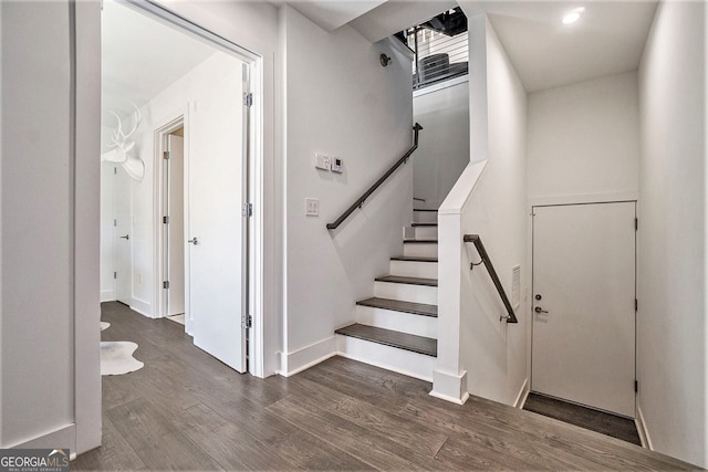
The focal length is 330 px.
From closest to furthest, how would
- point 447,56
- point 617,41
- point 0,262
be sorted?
point 0,262, point 617,41, point 447,56

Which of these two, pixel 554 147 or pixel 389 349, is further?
pixel 554 147

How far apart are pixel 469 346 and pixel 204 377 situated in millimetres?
1799

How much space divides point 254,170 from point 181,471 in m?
1.67

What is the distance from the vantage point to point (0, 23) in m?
1.25

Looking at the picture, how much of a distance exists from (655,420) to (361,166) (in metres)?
2.86

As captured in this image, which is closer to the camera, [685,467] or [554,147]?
[685,467]

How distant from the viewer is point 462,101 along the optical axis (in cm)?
436

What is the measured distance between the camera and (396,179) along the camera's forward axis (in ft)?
11.5

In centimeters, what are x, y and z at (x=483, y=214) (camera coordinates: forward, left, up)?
(242, -94, 15)

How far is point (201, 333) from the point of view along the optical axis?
2.85 meters

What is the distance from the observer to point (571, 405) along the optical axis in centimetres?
363

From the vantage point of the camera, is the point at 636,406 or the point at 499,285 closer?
the point at 499,285

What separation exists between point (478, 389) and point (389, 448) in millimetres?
1049

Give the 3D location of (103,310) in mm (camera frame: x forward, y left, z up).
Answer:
(4348, 3255, -963)

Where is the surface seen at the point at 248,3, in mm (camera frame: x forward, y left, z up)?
(2131, 673, 1479)

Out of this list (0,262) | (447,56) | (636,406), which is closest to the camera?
(0,262)

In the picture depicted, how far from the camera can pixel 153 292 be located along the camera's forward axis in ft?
12.9

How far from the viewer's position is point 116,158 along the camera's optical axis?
13.5 ft

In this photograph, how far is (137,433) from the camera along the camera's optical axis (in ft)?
5.36

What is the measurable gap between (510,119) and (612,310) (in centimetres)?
224

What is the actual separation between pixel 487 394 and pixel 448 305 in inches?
38.3

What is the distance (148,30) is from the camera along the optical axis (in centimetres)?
271
